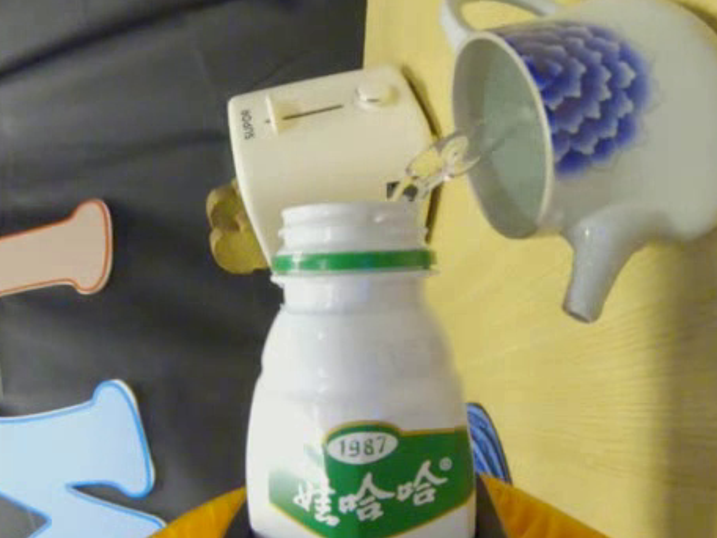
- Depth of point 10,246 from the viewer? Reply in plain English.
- Maybe 55.9cm.
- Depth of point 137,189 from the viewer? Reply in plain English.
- Maybe 58.5cm.
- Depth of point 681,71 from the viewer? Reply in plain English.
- Maybe 8.4cm.
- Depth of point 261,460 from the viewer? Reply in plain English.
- Maybe 10.0cm.
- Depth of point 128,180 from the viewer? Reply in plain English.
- Maybe 58.7cm.
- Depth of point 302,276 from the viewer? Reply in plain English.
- Maybe 10.2cm.
